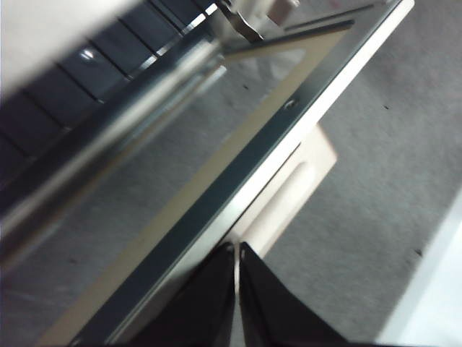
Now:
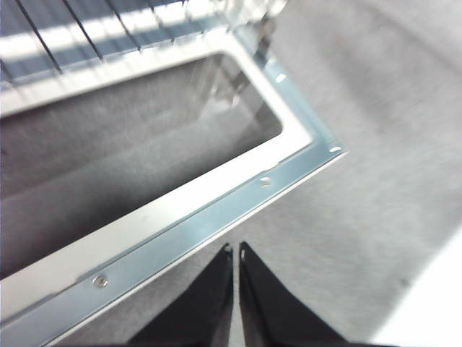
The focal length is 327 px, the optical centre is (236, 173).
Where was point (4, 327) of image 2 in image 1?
out of view
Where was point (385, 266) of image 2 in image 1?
[401, 243]
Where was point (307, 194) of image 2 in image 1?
[329, 201]
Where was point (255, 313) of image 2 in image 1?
on the gripper
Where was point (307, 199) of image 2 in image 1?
[330, 206]
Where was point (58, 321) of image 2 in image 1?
out of view
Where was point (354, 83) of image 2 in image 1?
hidden
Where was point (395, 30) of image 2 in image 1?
out of view
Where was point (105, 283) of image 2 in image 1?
out of view
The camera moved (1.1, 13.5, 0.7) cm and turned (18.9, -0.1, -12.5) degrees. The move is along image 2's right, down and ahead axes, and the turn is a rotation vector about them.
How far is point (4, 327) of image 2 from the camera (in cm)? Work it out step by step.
Same point in image 1: out of view, so can't triangulate
Depth ≈ 15.0 cm
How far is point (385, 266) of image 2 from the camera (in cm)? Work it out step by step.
Same point in image 1: (401, 243)
Lens distortion: small
With the camera's turn undone = (401, 243) rotated by (-18.9, 0.1, 12.5) degrees = (393, 411)
Shift in y = 411 - 266 = 145 px
Pixels from centre = 411 - 173 = 238 px
Depth = (focal length × move down - pixels from centre × move ahead) / shift = (327 × 13.5 - 238 × 0.7) / 145 = (4414.5 - 166.6) / 145 = 4247.9 / 145 = 29.3 cm
